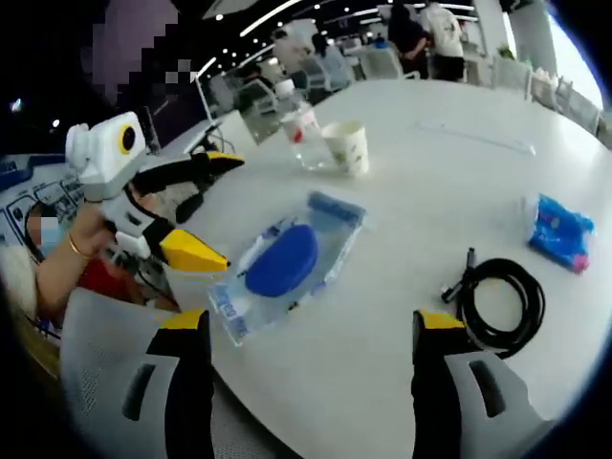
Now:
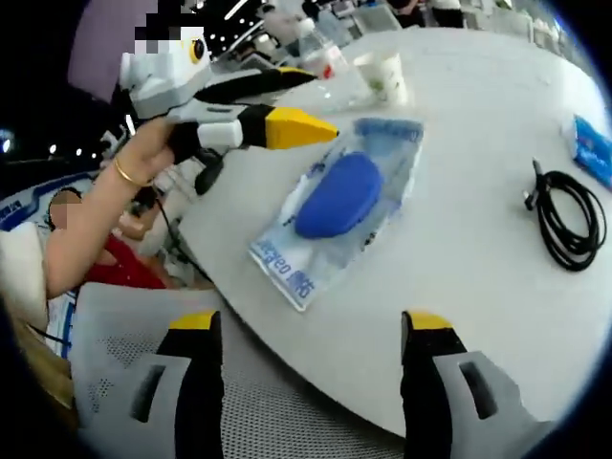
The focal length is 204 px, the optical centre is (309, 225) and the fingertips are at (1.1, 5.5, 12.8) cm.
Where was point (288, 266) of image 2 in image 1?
[234, 311]
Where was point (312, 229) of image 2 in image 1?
[255, 287]
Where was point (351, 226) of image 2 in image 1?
[284, 291]
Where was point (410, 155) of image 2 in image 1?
[345, 238]
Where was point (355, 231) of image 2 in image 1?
[285, 297]
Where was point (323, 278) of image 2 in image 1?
[255, 327]
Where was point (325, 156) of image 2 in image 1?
[280, 222]
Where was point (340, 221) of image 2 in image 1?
[277, 285]
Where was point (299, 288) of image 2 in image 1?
[238, 330]
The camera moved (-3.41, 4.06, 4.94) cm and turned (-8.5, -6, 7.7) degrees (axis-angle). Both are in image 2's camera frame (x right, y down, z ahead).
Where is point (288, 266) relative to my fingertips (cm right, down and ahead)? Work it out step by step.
In image 1: (234, 311)
Lens distortion: too large to triangulate
Depth by eye: about 18.2 cm
Right of the camera = (x - centre x) * depth / focal length = (288 - 309) * 18.2 / 204 = -1.9 cm
Down from the camera = (y - centre y) * depth / focal length = (266 - 225) * 18.2 / 204 = 3.7 cm
Offset = (right, down, depth) - fingertips = (-1.9, 3.7, 18.2) - (1.1, 5.5, 12.8) = (-3.0, -1.8, 5.4) cm
Between the fingers? no
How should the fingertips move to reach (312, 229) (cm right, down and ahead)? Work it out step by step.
In image 1: (255, 287)
Lens distortion: too large to triangulate
Depth by eye: about 19.5 cm
Right of the camera = (x - centre x) * depth / focal length = (312 - 309) * 19.5 / 204 = 0.3 cm
Down from the camera = (y - centre y) * depth / focal length = (229 - 225) * 19.5 / 204 = 0.4 cm
Offset = (right, down, depth) - fingertips = (0.3, 0.4, 19.5) - (1.1, 5.5, 12.8) = (-0.8, -5.1, 6.7) cm
Between the fingers? no
